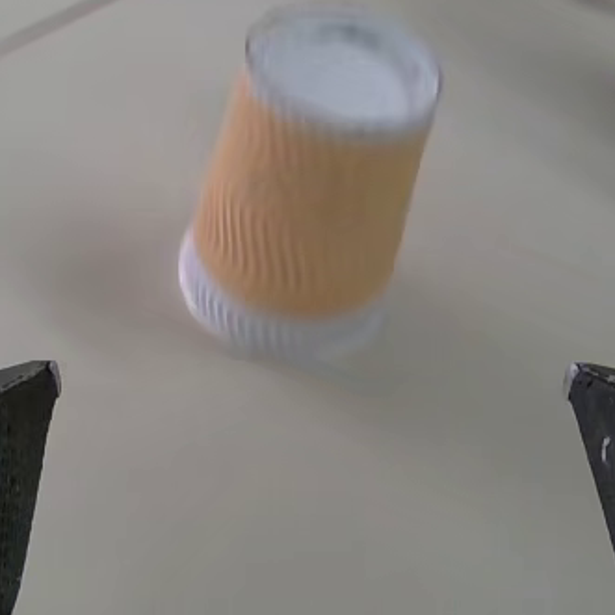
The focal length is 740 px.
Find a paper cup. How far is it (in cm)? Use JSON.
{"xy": [303, 184], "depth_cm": 19.7}
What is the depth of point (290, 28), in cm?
19.8
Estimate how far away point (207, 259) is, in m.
0.225
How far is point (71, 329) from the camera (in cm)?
23.3
